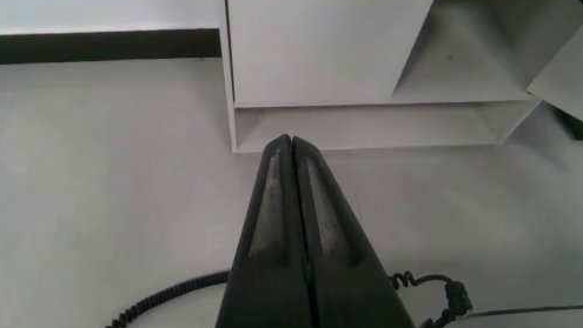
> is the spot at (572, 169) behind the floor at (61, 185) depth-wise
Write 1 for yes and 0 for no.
1
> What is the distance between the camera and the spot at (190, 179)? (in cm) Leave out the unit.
67.5
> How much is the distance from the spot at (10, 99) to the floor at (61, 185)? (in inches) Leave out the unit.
9.4
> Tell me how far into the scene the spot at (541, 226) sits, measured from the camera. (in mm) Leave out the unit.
701
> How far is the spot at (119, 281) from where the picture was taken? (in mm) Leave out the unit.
579
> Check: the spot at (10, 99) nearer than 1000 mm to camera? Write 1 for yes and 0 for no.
1
